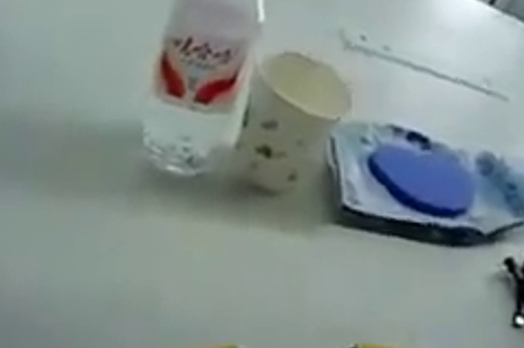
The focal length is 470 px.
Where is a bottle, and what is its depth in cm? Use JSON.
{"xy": [219, 12], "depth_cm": 23.4}
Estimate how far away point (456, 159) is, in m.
0.438
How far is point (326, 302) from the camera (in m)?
0.268
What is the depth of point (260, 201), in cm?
31.5
